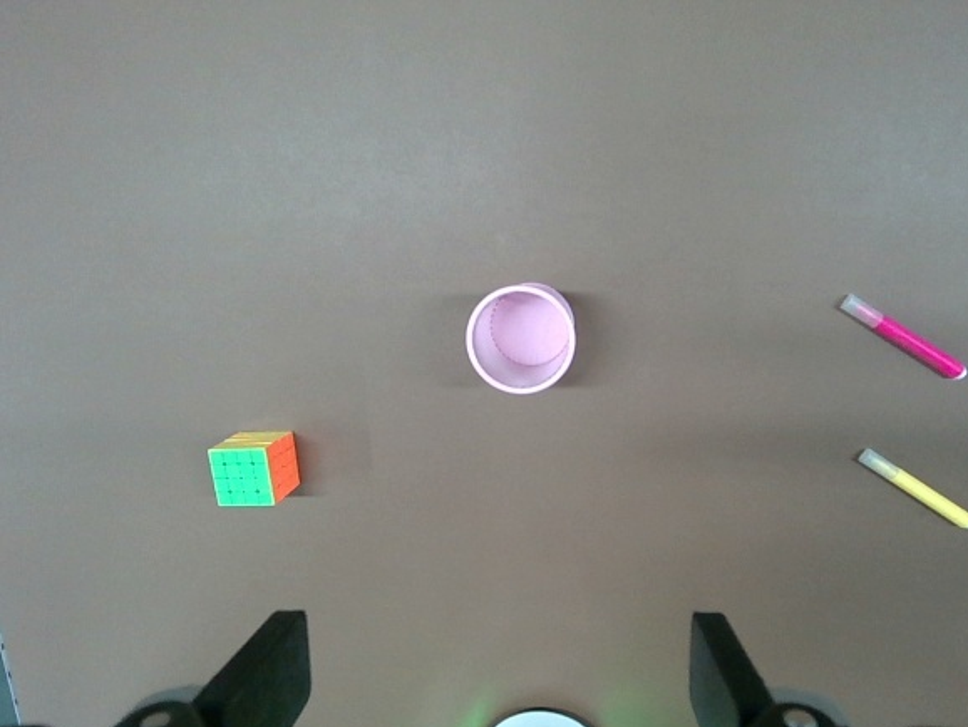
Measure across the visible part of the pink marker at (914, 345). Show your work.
True size: about 13.3 cm
Edges: (843, 300), (963, 376)
Size in the image = sqrt((963 - 843)^2 + (376 - 300)^2) = 142 px
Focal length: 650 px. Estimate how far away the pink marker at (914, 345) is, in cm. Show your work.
Depth = focal length * true size / size in the image = 650 * 13.3 / 142 = 60.9 cm
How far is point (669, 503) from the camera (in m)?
0.660
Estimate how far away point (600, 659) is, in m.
0.712
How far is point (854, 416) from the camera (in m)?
0.622
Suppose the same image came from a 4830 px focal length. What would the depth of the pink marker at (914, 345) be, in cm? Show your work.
Depth = focal length * true size / size in the image = 4830 * 13.3 / 142 = 452.4 cm
